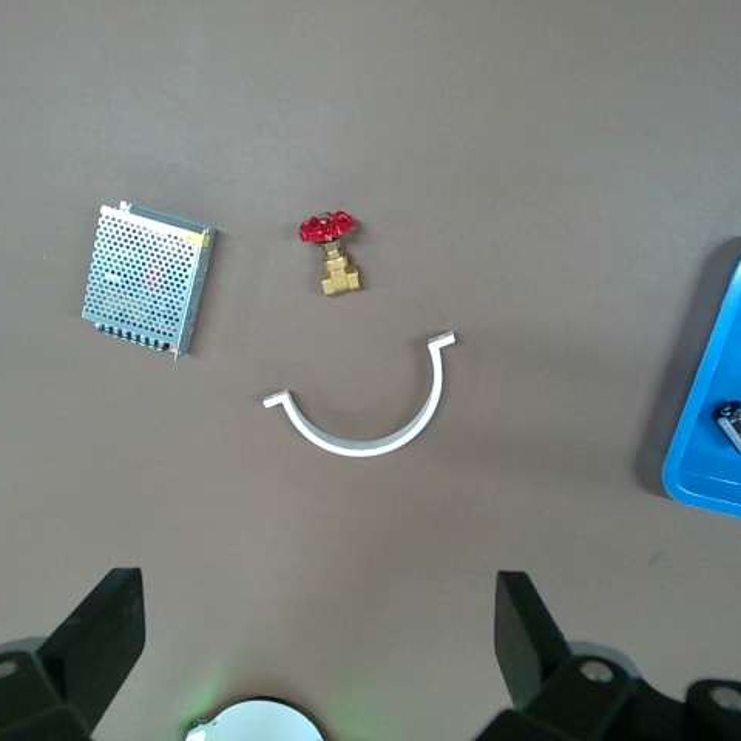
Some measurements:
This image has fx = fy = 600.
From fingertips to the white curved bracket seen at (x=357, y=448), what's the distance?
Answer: 17.4 inches.
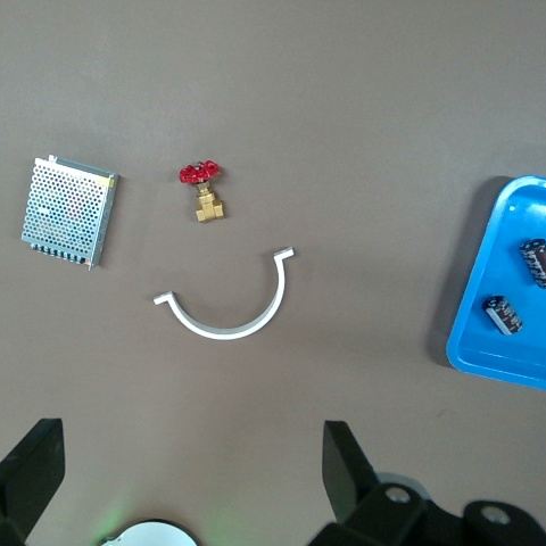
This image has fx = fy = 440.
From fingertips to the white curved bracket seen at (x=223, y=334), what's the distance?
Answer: 17.4 inches.
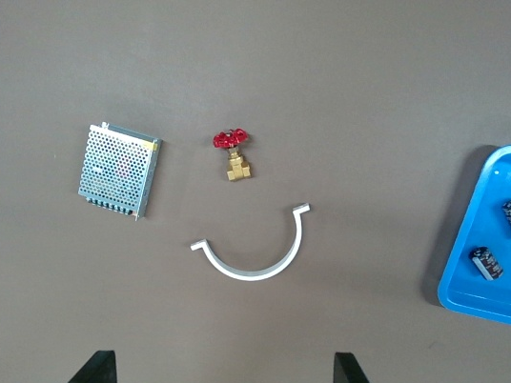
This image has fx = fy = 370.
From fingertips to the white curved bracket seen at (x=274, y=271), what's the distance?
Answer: 17.0 inches.
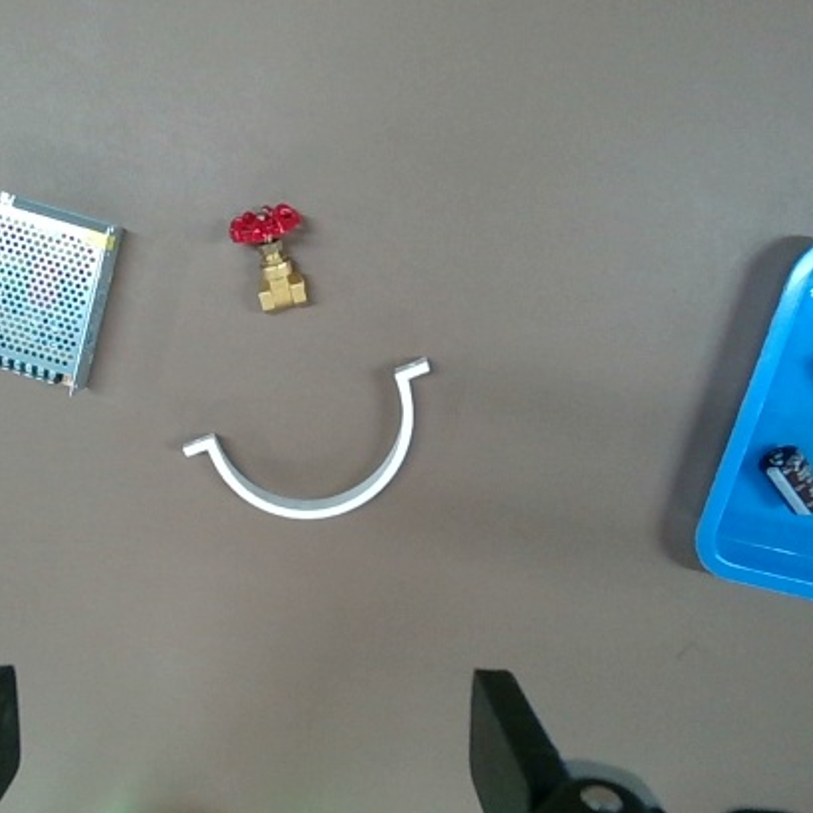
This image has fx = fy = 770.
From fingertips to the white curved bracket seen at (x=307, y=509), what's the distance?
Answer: 17.5 inches.
